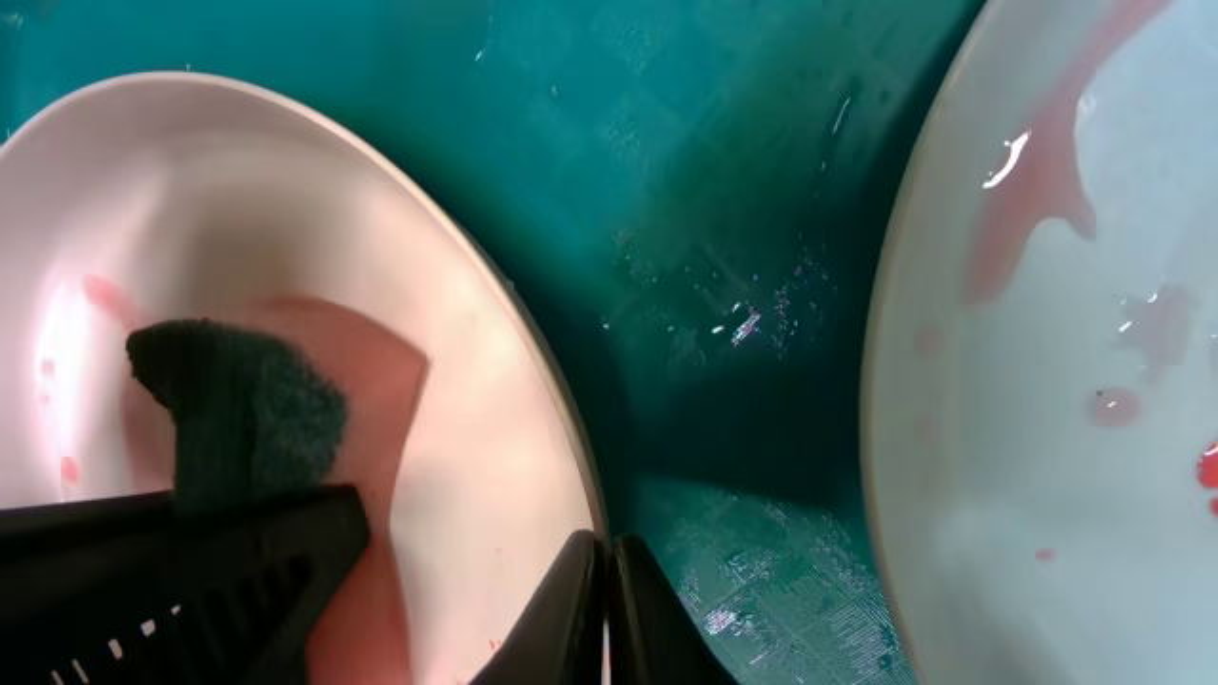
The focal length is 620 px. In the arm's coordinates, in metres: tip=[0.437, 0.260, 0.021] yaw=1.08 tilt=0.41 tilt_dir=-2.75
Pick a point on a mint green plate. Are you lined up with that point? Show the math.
Mint green plate: pixel (1066, 383)
Spot straight below the gripper: (638, 511)
Error right in the picture ≈ 0.063 m
Error up in the picture ≈ 0.030 m
Picture right, in the arm's axes = (cos(yaw), sin(yaw)) = (cos(1.08), sin(1.08)) = (0.471, 0.882)
Picture up, in the arm's axes = (-sin(yaw), cos(yaw)) = (-0.882, 0.471)
Move = error right · picture right + error up · picture up = 0.063 · (0.471, 0.882) + 0.030 · (-0.882, 0.471) = (0.003, 0.070) m
New position = tip + move = (0.437, 0.260) + (0.003, 0.070) = (0.440, 0.330) m
Length of the move = √(0.003² + 0.070²) = 0.070 m
Lined up (within 0.02 m)? 0.070 ≥ 0.02, so no
